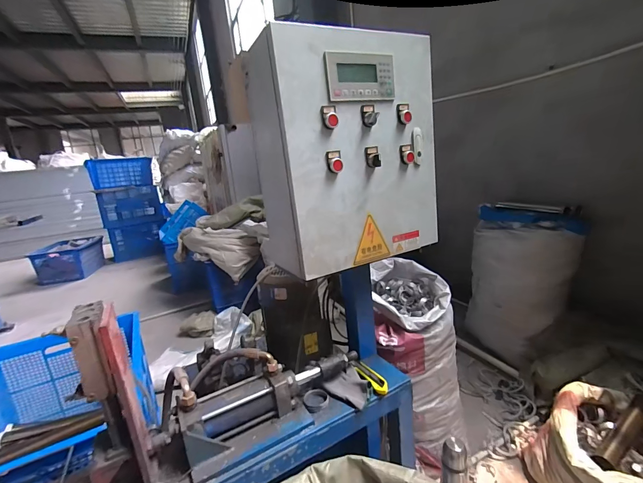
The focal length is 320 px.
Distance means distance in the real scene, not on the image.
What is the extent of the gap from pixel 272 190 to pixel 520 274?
4.425ft

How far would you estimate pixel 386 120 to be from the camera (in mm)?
740

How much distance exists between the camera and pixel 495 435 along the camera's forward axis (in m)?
1.246

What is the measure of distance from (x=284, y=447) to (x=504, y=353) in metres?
1.388

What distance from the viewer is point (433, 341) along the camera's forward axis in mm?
1088

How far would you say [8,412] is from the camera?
131.5cm

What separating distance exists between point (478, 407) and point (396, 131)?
1.264 metres

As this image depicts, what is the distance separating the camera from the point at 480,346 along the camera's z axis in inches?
70.51

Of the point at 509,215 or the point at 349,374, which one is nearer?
the point at 349,374

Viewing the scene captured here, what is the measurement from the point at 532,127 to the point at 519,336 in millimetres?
1033

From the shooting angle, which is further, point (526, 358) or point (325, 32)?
point (526, 358)

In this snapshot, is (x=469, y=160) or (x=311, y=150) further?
(x=469, y=160)

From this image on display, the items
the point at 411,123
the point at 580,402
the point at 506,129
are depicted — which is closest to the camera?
the point at 411,123

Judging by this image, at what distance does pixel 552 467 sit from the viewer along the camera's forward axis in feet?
3.194

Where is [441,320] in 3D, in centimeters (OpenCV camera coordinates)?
(41.6, 27.5, 112.7)

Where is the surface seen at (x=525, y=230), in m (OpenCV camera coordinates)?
(0.930, -0.052, 1.484)

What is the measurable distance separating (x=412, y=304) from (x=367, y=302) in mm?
419

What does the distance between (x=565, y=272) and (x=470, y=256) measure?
0.518 m

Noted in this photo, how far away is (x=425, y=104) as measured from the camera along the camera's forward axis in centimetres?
78.9

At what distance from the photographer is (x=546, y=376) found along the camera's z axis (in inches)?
54.25

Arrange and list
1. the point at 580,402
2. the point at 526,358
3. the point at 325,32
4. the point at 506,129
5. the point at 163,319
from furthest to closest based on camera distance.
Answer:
the point at 163,319 > the point at 506,129 > the point at 526,358 > the point at 580,402 > the point at 325,32

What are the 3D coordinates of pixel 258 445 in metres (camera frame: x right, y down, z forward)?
(-0.127, 0.412, 0.655)

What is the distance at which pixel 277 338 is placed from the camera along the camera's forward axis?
98.4cm
